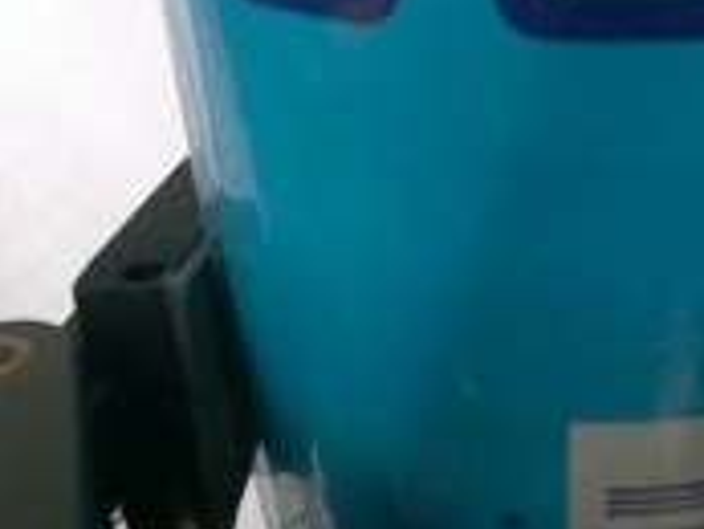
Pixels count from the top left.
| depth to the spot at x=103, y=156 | 262 mm. |
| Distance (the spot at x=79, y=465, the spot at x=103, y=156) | 206 mm. |
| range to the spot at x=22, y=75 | 266 mm. |
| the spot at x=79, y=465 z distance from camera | 68 mm. |
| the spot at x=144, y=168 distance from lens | 260 mm. |
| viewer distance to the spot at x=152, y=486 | 88 mm. |
